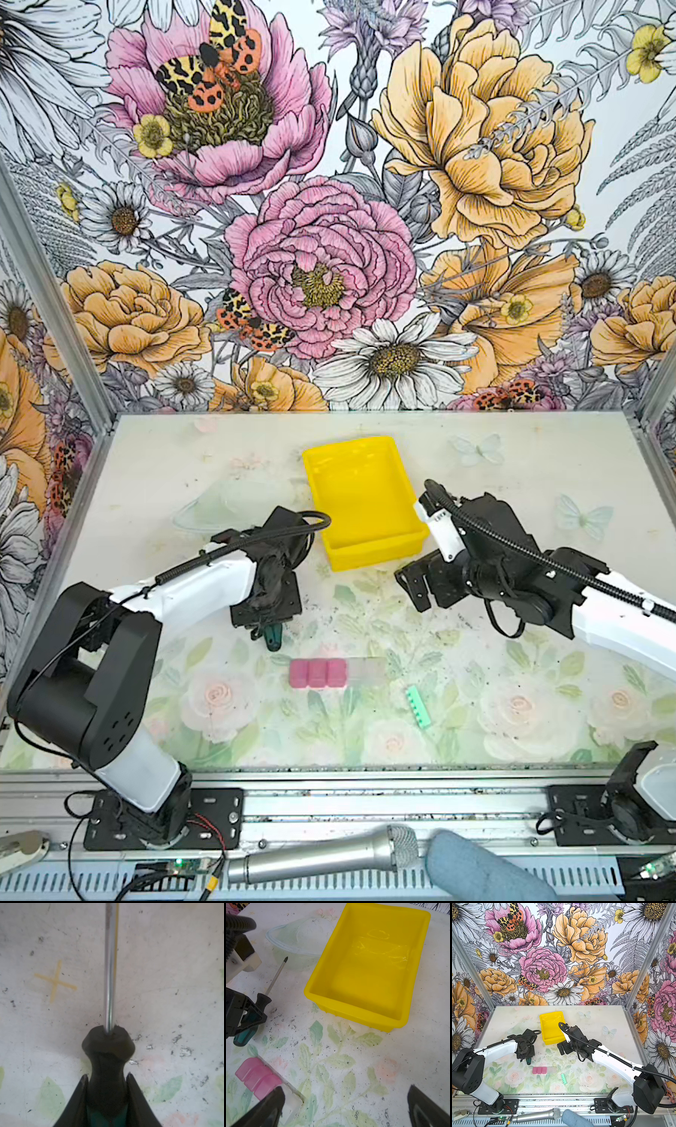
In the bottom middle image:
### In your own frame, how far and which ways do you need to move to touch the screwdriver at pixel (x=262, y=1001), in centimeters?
17.3 left / 0.2 up / 19.4 forward

